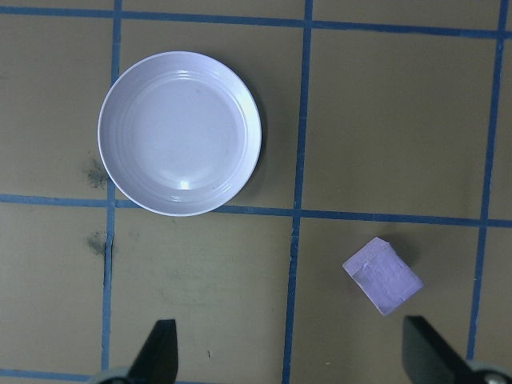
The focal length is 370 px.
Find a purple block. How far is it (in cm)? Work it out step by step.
Pixel: (388, 282)
Endpoints: (361, 248), (404, 301)
Span in pixels = sqrt((404 - 361)^2 + (301 - 248)^2) = 68 px
Actual span: about 7.8 cm
Depth = focal length * actual span / span in pixels = 370 * 7.8 / 68 = 42.4 cm
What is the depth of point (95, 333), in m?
0.49
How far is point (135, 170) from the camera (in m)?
0.47
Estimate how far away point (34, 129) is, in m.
0.47
